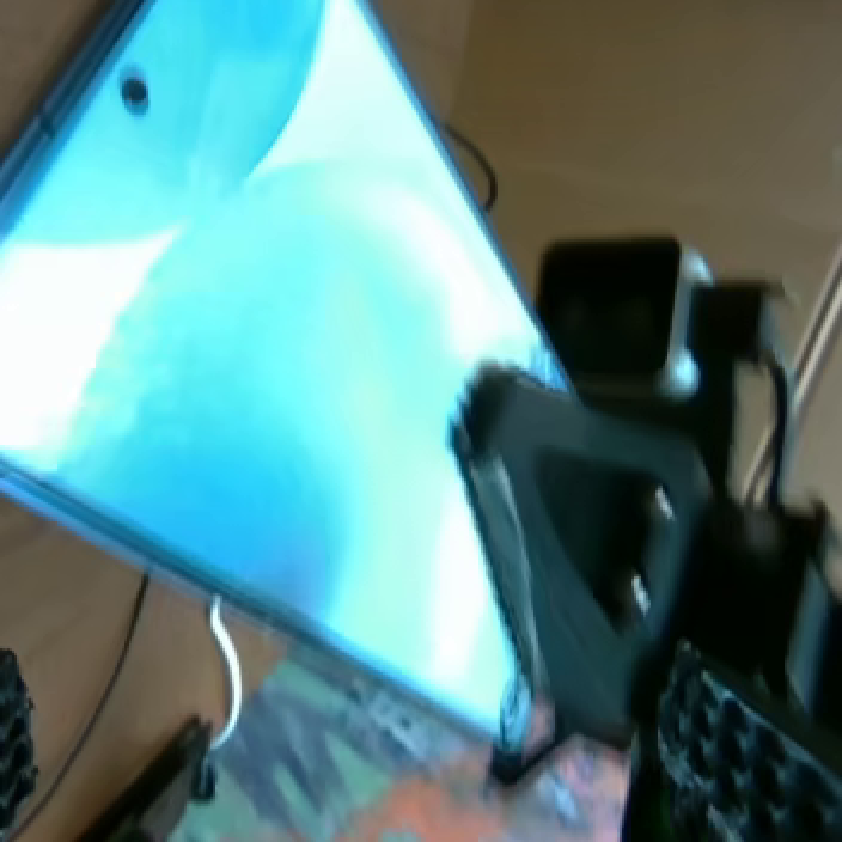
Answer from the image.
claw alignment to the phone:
Left by 1.1 centimetres, up by 4.6 centimetres.
